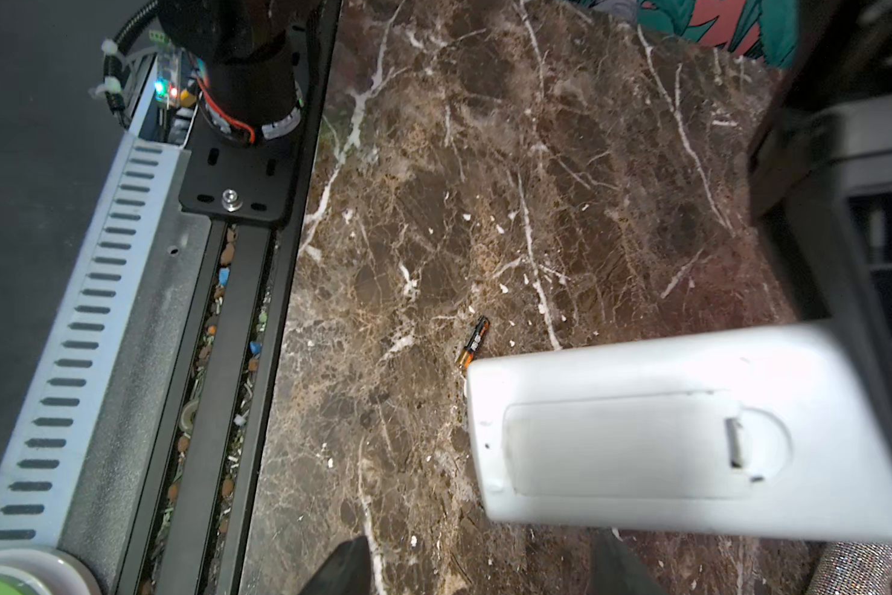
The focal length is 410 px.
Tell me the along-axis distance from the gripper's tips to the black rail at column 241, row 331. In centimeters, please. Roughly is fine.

Along the tool axis, the black rail at column 241, row 331 sits beyond the tool tip by 19 centimeters.

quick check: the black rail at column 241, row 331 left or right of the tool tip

To center on the black rail at column 241, row 331, the arm must translate left.

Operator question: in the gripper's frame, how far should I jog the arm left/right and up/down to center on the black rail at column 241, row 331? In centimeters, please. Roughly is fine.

To center the black rail at column 241, row 331 on the tool axis, the gripper moves 16 centimeters left and 4 centimeters down.

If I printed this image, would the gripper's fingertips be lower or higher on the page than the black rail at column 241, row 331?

In the image, the gripper's fingertips appear lower than the black rail at column 241, row 331.

